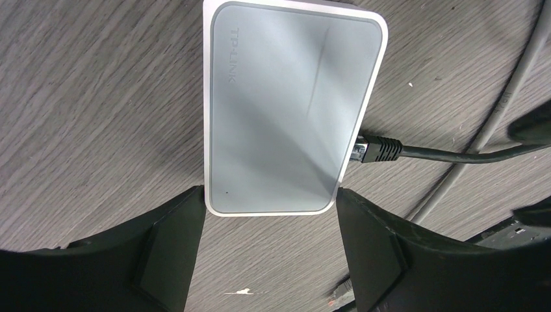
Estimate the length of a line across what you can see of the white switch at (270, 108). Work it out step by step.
Actual span ~ 6.9 cm
Edge pixels: (204, 108), (366, 108)
Span in the image = 366 - 204 = 162 px
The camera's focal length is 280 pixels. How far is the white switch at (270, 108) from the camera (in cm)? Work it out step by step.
Depth = focal length * actual span / span in the image = 280 * 6.9 / 162 = 11.9 cm
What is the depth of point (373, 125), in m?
0.157
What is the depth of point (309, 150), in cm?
13.1
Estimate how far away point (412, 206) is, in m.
0.203
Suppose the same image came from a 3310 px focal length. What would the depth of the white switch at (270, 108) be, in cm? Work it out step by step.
Depth = focal length * actual span / span in the image = 3310 * 6.9 / 162 = 141.0 cm
